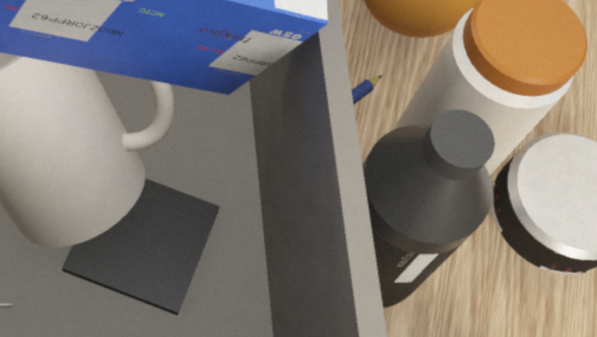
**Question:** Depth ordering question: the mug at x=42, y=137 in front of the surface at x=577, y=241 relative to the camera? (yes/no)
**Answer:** Yes.

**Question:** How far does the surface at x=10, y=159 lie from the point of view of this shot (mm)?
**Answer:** 431 millimeters.

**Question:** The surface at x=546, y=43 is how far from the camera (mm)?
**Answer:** 450 millimeters.

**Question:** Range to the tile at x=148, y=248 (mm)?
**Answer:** 514 millimeters.

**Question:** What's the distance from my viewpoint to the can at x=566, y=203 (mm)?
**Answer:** 553 millimeters.

